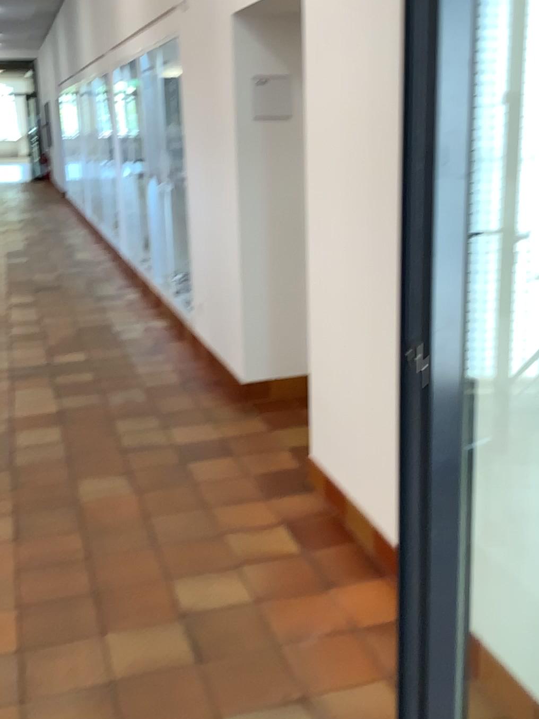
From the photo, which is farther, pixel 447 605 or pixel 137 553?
pixel 137 553

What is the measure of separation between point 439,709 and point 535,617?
561mm

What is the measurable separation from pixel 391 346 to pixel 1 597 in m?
1.60

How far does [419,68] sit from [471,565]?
1.50 metres

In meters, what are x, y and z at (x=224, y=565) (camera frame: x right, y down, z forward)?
(-0.16, 0.76, 3.17)

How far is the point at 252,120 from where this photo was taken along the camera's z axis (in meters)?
4.49

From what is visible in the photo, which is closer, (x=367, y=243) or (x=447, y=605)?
(x=447, y=605)

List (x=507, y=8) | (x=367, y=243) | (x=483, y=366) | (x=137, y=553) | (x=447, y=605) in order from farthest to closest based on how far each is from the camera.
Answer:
(x=137, y=553), (x=367, y=243), (x=483, y=366), (x=507, y=8), (x=447, y=605)

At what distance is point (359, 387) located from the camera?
303 cm

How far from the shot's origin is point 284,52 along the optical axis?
4416 millimetres

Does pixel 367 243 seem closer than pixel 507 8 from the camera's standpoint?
No

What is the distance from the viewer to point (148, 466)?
13.4ft

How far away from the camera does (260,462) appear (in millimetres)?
4100

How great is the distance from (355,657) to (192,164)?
121 inches

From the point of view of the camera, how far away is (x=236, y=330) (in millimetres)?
4755

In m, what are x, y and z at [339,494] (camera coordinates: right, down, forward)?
(0.29, 0.54, 3.45)

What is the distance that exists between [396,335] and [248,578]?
68.6 inches

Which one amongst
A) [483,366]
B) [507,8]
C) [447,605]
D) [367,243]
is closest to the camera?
[447,605]

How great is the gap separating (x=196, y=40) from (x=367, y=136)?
2140 millimetres

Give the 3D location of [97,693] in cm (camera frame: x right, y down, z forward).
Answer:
(-49, 95, 249)

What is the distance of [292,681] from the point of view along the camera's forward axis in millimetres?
2532

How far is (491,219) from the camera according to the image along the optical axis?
2015 mm

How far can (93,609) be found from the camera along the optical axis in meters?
2.91
